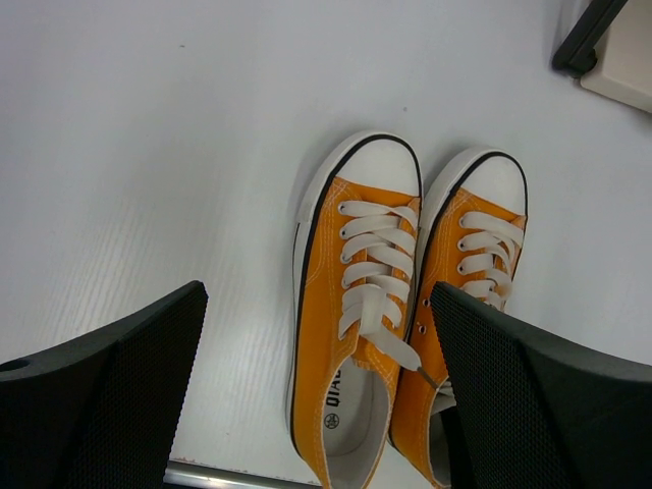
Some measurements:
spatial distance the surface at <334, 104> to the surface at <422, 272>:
146 mm
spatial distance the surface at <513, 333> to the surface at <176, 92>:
276 mm
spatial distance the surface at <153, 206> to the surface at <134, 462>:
216 mm
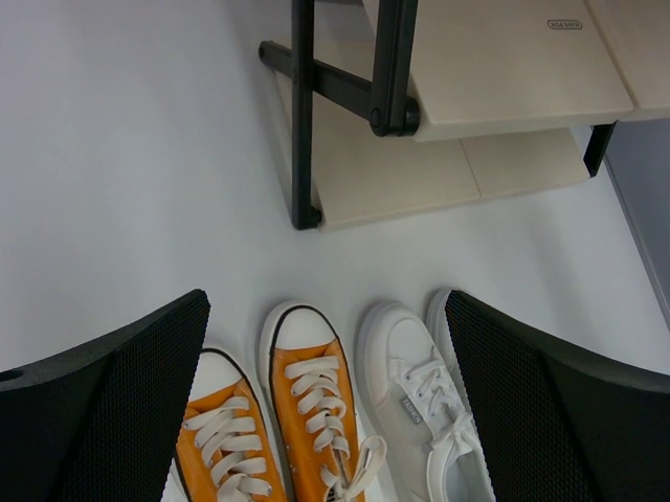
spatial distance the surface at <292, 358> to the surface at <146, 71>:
352 mm
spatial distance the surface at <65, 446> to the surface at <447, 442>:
372 mm
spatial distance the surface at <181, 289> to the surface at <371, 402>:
223 mm
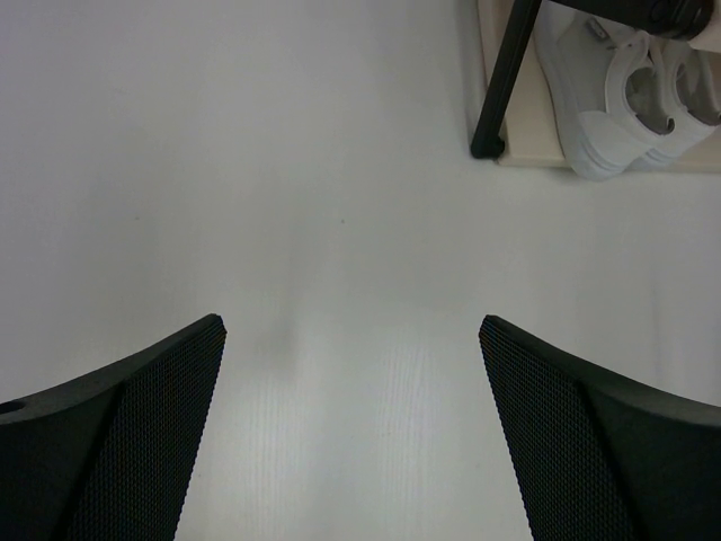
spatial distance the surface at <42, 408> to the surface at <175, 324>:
304 mm
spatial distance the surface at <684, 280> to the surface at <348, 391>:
439 mm
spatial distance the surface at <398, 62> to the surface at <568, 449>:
444 mm
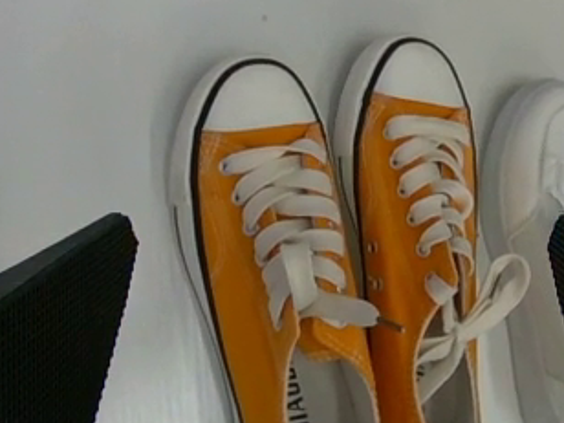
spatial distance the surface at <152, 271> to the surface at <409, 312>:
138 mm
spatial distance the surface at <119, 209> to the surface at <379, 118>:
151 mm
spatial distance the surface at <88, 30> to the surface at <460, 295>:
249 mm
